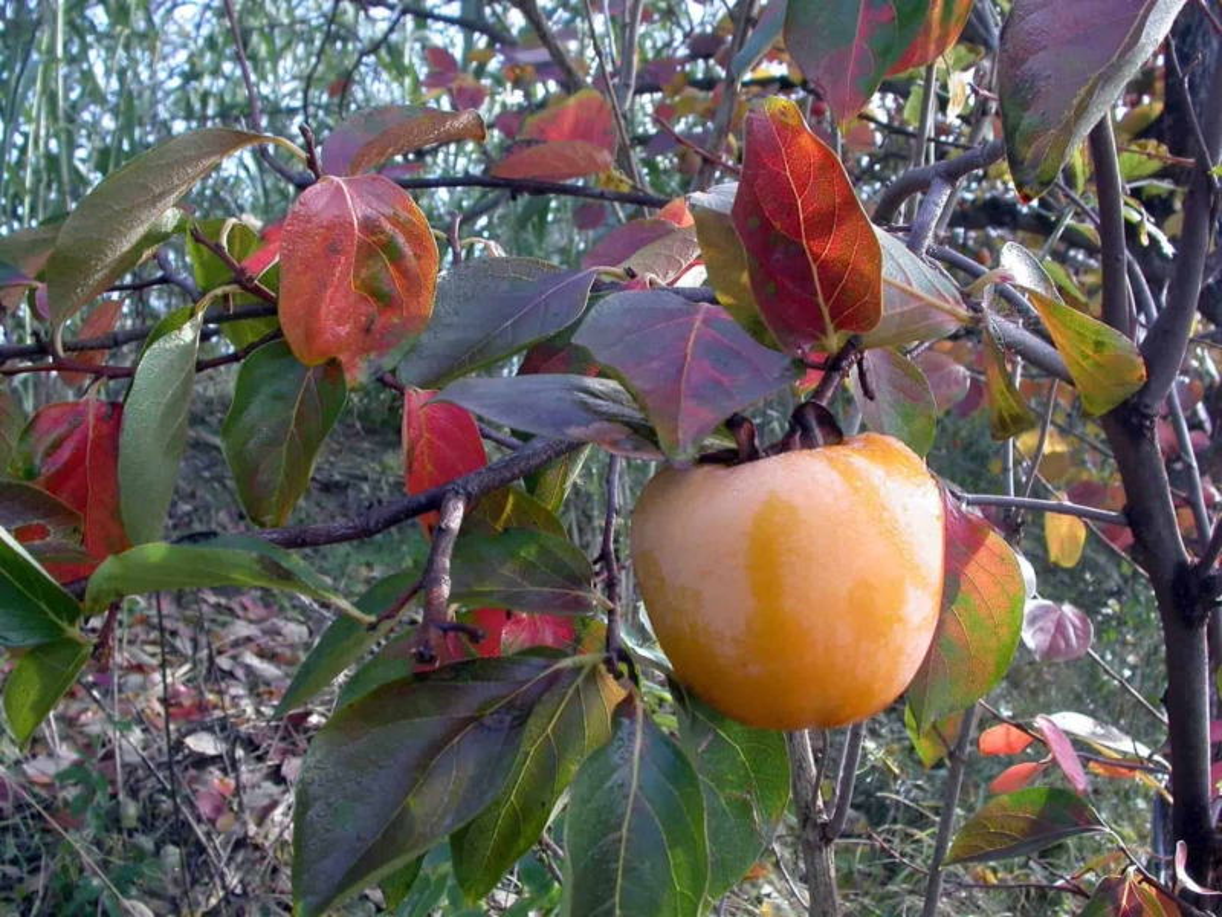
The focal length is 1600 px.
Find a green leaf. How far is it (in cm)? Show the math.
Location: (205, 572)
Opposite edges: (89, 578), (339, 596)
Span in the image = sqrt((339 - 89)^2 + (596 - 578)^2) = 251 px
Physical span ≈ 6.2 cm
Distance = focal length * physical span / span in the image = 1600 * 6.2 / 251 = 39.5 cm
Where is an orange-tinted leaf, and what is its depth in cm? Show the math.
Location: (804, 236)
Opposite edges: (767, 101), (834, 349)
Span in the image = sqrt((834 - 767)^2 + (349 - 101)^2) = 257 px
Physical span ≈ 6.3 cm
Distance = focal length * physical span / span in the image = 1600 * 6.3 / 257 = 39.2 cm
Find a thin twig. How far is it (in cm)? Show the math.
Location: (611, 566)
Opposite edges: (611, 456), (613, 673)
Span in the image = sqrt((613 - 611)^2 + (673 - 456)^2) = 217 px
Physical span ≈ 6.7 cm
Distance = focal length * physical span / span in the image = 1600 * 6.7 / 217 = 49.4 cm
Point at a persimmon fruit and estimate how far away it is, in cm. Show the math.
Location: (793, 580)
Opposite edges: (646, 601), (940, 558)
Span in the image = sqrt((940 - 646)^2 + (601 - 558)^2) = 297 px
Physical span ≈ 7.2 cm
Distance = focal length * physical span / span in the image = 1600 * 7.2 / 297 = 38.8 cm
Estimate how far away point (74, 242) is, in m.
0.506
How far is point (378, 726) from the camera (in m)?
0.403
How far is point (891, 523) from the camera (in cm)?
38.7
